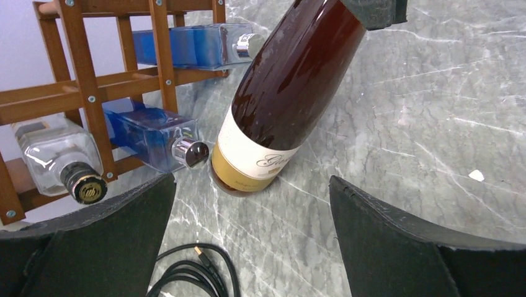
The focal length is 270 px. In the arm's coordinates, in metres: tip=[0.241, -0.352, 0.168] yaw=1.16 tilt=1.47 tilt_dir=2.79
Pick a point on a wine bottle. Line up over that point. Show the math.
Wine bottle: at (293, 77)
Where the gripper would land: (337, 239)
Offset right in the picture ≈ 0.027 m, after correcting for the viewing angle (in raw pixels, the point is left of the landing spot)
Offset up in the picture ≈ 0.074 m
Picture right, in the arm's axes = (cos(yaw), sin(yaw)) = (cos(1.16), sin(1.16)) = (0.399, 0.917)
Picture up, in the arm's axes = (-sin(yaw), cos(yaw)) = (-0.917, 0.399)
Move = offset right * picture right + offset up * picture up = 0.027 * (0.399, 0.917) + 0.074 * (-0.917, 0.399) = (-0.057, 0.054) m
Goal = tip + move = (0.241, -0.352) + (-0.057, 0.054) = (0.184, -0.298) m
Length of the move = sqrt((-0.057)^2 + 0.054^2) = 0.079 m
Already lined up (within 0.02 m)? 0.079 >= 0.02, so no
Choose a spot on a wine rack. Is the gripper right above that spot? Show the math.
Wine rack: at (68, 95)
Where the gripper would land: (337, 239)
Offset right in the picture ≈ -0.240 m
Offset up in the picture ≈ 0.154 m
Picture right, in the arm's axes = (cos(yaw), sin(yaw)) = (cos(1.16), sin(1.16)) = (0.399, 0.917)
Picture up, in the arm's axes = (-sin(yaw), cos(yaw)) = (-0.917, 0.399)
Move = offset right * picture right + offset up * picture up = -0.240 * (0.399, 0.917) + 0.154 * (-0.917, 0.399) = (-0.237, -0.159) m
Goal = tip + move = (0.241, -0.352) + (-0.237, -0.159) = (0.004, -0.511) m
Length of the move = sqrt((-0.237)^2 + (-0.159)^2) = 0.285 m
Lined up (within 0.02 m)? 0.285 >= 0.02, so no
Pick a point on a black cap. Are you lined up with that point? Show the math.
Black cap: at (84, 184)
Where the gripper would land: (337, 239)
Offset right in the picture ≈ -0.173 m
Offset up in the picture ≈ 0.034 m
Picture right, in the arm's axes = (cos(yaw), sin(yaw)) = (cos(1.16), sin(1.16)) = (0.399, 0.917)
Picture up, in the arm's axes = (-sin(yaw), cos(yaw)) = (-0.917, 0.399)
Move = offset right * picture right + offset up * picture up = -0.173 * (0.399, 0.917) + 0.034 * (-0.917, 0.399) = (-0.100, -0.145) m
Goal = tip + move = (0.241, -0.352) + (-0.100, -0.145) = (0.141, -0.497) m
Length of the move = sqrt((-0.100)^2 + (-0.145)^2) = 0.176 m
Lined up (within 0.02 m)? 0.176 >= 0.02, so no
